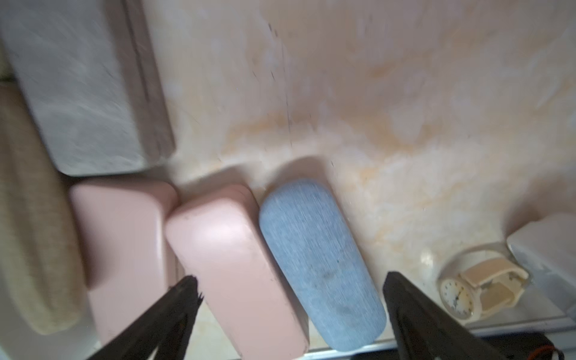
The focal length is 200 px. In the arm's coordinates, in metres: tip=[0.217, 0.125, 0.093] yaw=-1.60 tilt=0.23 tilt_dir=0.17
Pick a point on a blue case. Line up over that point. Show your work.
Blue case: pixel (302, 224)
Spot straight below the gripper: (294, 231)
Offset right in the picture ≈ 0.006 m
Offset up in the picture ≈ 0.005 m
Picture right, in the arm's axes = (cos(yaw), sin(yaw)) = (cos(-1.60), sin(-1.60)) = (-0.029, -1.000)
Picture up, in the arm's axes = (-sin(yaw), cos(yaw)) = (1.000, -0.029)
Move = offset right × picture right + offset up × picture up = 0.006 × (-0.029, -1.000) + 0.005 × (1.000, -0.029) = (0.005, -0.006) m
Goal = tip + move = (0.217, 0.125) + (0.005, -0.006) = (0.222, 0.119) m
Length of the move = √(0.005² + (-0.006)²) = 0.008 m
Lined up already (within 0.02 m)? 0.008 < 0.02, so yes
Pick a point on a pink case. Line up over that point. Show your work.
Pink case: pixel (213, 230)
Spot straight below the gripper: (294, 231)
Offset right in the picture ≈ -0.062 m
Offset up in the picture ≈ -0.002 m
Picture right, in the arm's axes = (cos(yaw), sin(yaw)) = (cos(-1.60), sin(-1.60)) = (-0.029, -1.000)
Picture up, in the arm's axes = (-sin(yaw), cos(yaw)) = (1.000, -0.029)
Move = offset right × picture right + offset up × picture up = -0.062 × (-0.029, -1.000) + (-0.002) × (1.000, -0.029) = (0.000, 0.062) m
Goal = tip + move = (0.217, 0.125) + (0.000, 0.062) = (0.217, 0.187) m
Length of the move = √(0.000² + 0.062²) = 0.062 m
Lined up already (within 0.02 m)? 0.062 ≥ 0.02, so no
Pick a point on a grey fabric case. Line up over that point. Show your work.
Grey fabric case: pixel (79, 46)
Spot straight below the gripper: (294, 231)
Offset right in the picture ≈ -0.130 m
Offset up in the picture ≈ 0.113 m
Picture right, in the arm's axes = (cos(yaw), sin(yaw)) = (cos(-1.60), sin(-1.60)) = (-0.029, -1.000)
Picture up, in the arm's axes = (-sin(yaw), cos(yaw)) = (1.000, -0.029)
Move = offset right × picture right + offset up × picture up = -0.130 × (-0.029, -1.000) + 0.113 × (1.000, -0.029) = (0.117, 0.127) m
Goal = tip + move = (0.217, 0.125) + (0.117, 0.127) = (0.334, 0.252) m
Length of the move = √(0.117² + 0.127²) = 0.173 m
Lined up already (within 0.02 m)? 0.173 ≥ 0.02, so no
